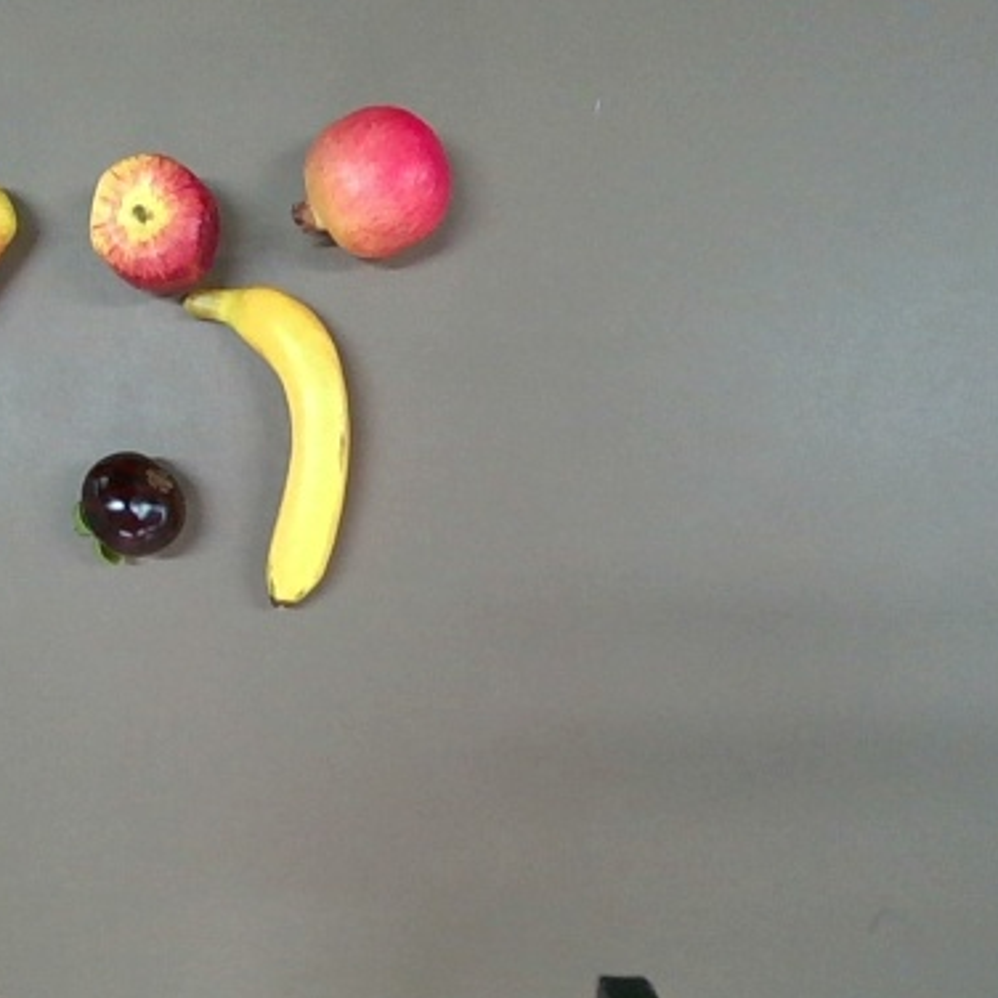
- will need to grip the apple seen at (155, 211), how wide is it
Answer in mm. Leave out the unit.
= 67
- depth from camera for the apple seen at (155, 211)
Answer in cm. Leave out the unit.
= 54
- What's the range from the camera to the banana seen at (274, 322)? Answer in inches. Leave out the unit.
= 23
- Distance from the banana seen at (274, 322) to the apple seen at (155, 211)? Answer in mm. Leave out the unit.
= 86
